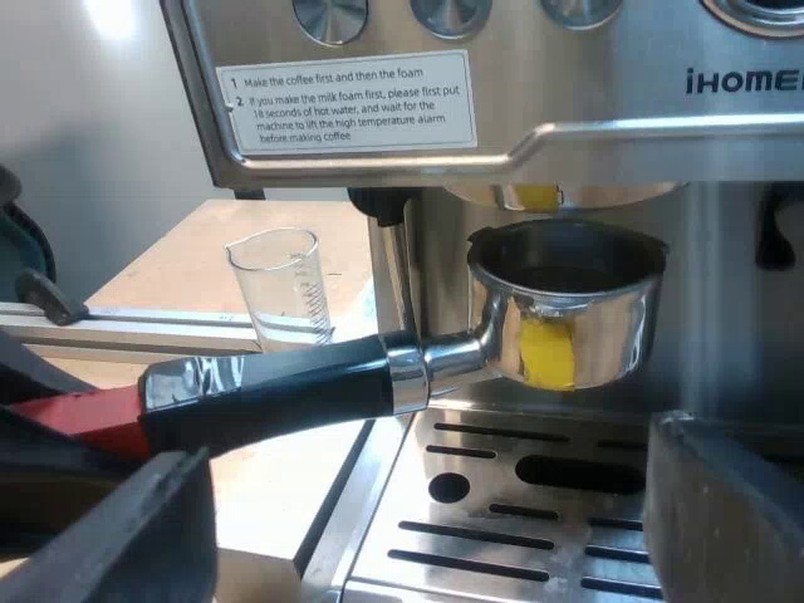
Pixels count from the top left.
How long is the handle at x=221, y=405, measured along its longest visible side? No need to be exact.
The longest measurement of the handle at x=221, y=405 is around 7 cm.
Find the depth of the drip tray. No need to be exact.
Seen from the camera, the drip tray lies at a depth of 33 cm.
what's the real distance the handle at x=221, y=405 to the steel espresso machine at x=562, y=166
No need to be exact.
The distance of the handle at x=221, y=405 from the steel espresso machine at x=562, y=166 is about 11 cm.
